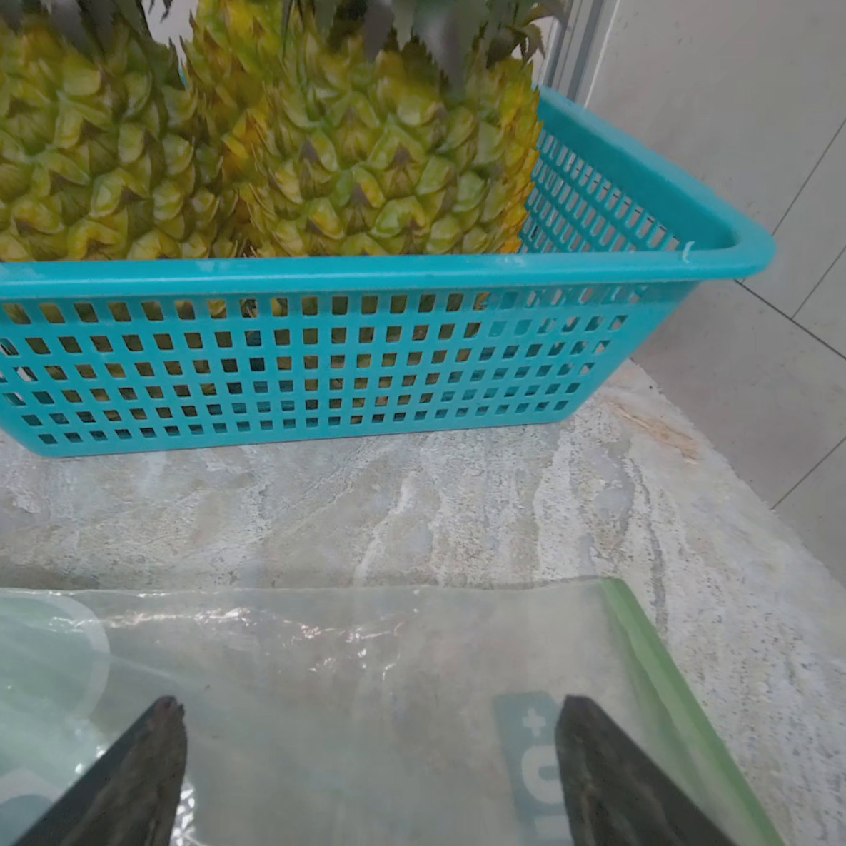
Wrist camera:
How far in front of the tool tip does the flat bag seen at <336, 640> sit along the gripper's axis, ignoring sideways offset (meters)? 0.069 m
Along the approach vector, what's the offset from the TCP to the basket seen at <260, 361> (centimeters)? 12.9 cm
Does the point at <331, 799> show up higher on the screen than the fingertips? no
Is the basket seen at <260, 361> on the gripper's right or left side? left
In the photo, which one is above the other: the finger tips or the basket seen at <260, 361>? the basket seen at <260, 361>
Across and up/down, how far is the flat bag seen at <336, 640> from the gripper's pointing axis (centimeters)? 1.4 cm to the left, 5.6 cm down
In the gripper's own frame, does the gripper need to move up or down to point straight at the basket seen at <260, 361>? up
